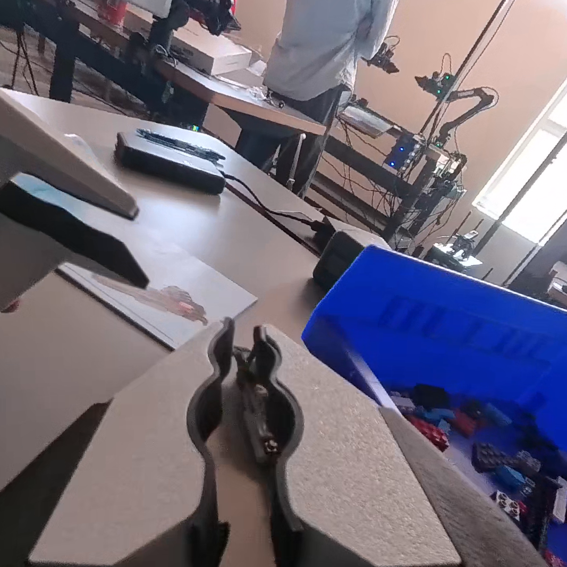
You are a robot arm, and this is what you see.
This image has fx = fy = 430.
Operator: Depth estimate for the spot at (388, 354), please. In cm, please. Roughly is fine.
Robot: 34 centimeters
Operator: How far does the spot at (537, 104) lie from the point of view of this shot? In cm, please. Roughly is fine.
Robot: 357 centimeters
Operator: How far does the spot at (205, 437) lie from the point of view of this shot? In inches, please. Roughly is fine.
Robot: 4 inches
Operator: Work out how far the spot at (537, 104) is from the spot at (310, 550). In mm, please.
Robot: 4128 millimeters
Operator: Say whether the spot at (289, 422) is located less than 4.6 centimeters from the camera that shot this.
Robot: no
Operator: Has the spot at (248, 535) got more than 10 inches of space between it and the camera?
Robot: no
